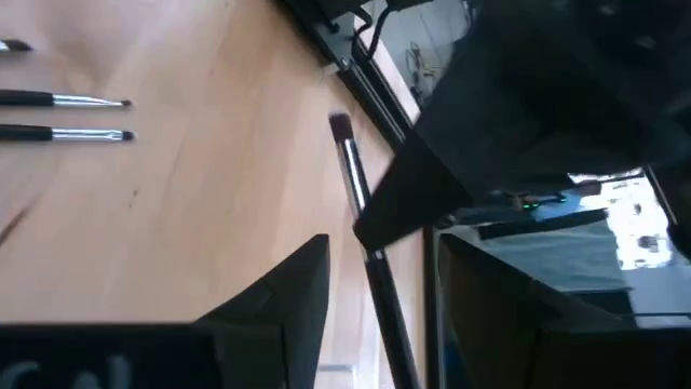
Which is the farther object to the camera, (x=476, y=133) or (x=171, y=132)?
(x=171, y=132)

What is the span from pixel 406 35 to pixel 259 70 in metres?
3.74

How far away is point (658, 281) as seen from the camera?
260.6cm

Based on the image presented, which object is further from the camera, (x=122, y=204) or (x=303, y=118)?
(x=303, y=118)

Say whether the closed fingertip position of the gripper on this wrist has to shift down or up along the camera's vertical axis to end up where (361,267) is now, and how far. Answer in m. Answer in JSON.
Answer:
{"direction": "down", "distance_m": 0.064}

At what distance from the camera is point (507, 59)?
100 millimetres

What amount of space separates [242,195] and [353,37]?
10.82 inches

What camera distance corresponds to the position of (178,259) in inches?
7.69

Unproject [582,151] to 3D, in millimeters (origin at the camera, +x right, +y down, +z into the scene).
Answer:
(67, -12, 97)

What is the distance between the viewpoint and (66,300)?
146 mm

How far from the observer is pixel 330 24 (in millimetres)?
383

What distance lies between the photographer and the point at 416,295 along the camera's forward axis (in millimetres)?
524

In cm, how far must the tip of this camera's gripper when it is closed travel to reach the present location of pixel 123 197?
14.0

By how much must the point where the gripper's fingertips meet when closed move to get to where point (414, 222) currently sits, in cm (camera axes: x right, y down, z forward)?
(1.2, -0.9, 0.2)

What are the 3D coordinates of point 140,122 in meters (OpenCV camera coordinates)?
(-0.112, -0.039, 0.190)

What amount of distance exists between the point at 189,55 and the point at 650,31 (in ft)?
0.77

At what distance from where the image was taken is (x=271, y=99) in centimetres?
30.0

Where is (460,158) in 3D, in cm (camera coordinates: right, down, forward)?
(3.5, -1.1, 10.6)

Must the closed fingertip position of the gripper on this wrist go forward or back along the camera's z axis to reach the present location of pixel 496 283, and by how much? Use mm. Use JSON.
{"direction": "back", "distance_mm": 38}

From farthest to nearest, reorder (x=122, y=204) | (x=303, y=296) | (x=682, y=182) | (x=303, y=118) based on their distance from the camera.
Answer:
(x=303, y=118)
(x=122, y=204)
(x=682, y=182)
(x=303, y=296)

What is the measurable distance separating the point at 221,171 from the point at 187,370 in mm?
215

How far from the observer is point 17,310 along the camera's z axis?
0.13 m

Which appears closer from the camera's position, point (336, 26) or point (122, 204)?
point (122, 204)

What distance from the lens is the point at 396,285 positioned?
18.51 inches

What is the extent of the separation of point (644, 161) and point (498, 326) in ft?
0.20

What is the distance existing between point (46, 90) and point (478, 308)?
0.631 feet

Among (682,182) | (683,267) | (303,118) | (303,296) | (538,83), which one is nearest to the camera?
(303,296)
